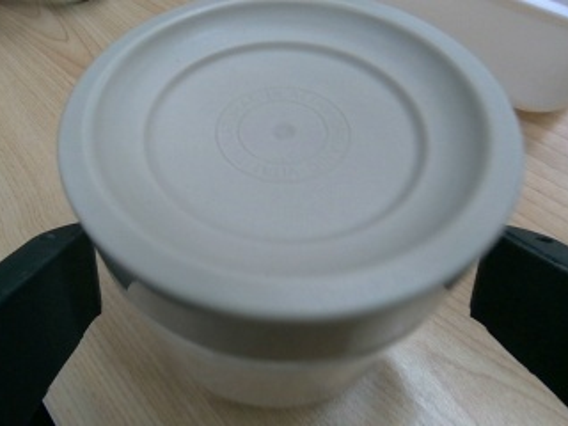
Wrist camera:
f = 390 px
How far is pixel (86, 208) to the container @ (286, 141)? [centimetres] Roughly 3.9 cm
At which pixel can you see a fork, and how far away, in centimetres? Fork not visible
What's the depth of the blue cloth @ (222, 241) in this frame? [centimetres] No blue cloth visible
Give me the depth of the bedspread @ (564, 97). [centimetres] Bedspread not visible
